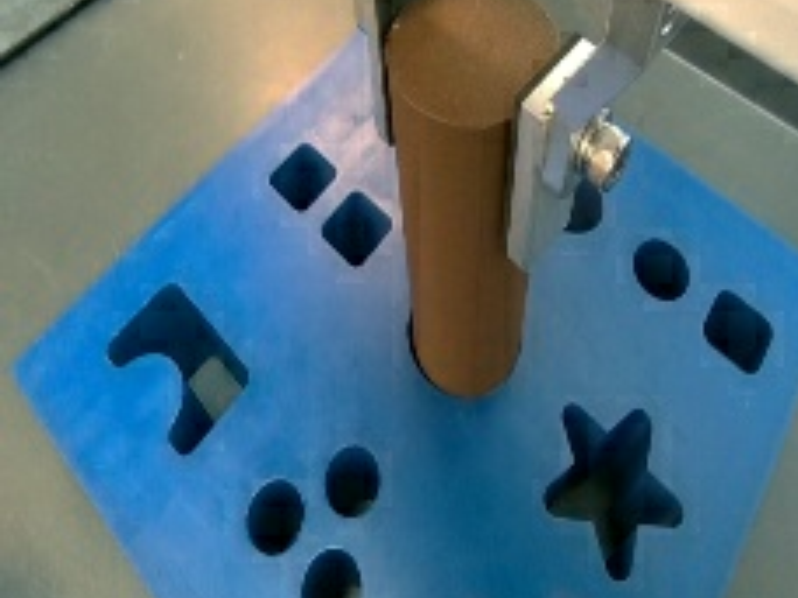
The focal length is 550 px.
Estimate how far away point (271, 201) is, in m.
0.232
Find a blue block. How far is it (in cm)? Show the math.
Location: (208, 505)
Edges: (82, 297), (740, 544)
Size in pixels = √((740 − 82)² + (544 − 297)²) = 703 px
Actual size ≈ 24.8 cm
Depth = focal length × actual size / size in pixels = 550 × 24.8 / 703 = 19.4 cm
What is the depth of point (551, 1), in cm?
35.6
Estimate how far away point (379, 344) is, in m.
0.205
